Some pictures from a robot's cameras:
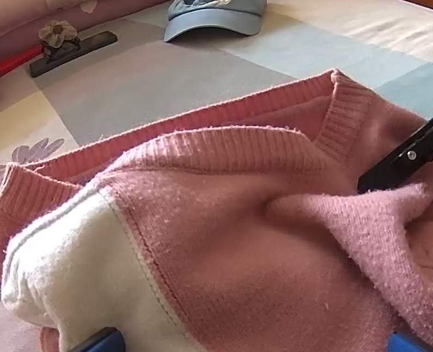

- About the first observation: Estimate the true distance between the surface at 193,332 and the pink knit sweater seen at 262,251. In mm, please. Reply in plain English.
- Roughly 40 millimeters.
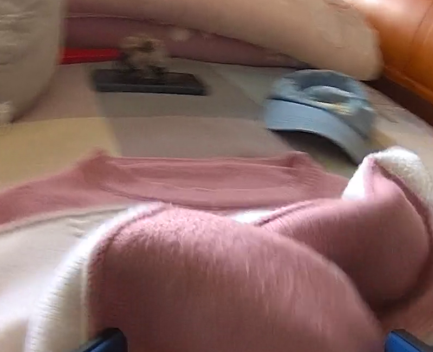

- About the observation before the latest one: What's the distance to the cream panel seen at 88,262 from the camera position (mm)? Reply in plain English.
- 137 millimeters from the camera.
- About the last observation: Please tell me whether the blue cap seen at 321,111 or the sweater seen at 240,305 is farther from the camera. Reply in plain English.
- I'd go with the blue cap.
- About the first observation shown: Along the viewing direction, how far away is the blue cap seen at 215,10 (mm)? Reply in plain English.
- Depth: 611 millimeters.
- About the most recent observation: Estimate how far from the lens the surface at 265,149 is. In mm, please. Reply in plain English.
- Approximately 461 millimeters.
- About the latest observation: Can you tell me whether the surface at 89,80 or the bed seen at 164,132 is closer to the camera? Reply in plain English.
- That's the bed seen at 164,132.
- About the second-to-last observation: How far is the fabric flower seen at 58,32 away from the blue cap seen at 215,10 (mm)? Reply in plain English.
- They're about 268 millimeters apart.
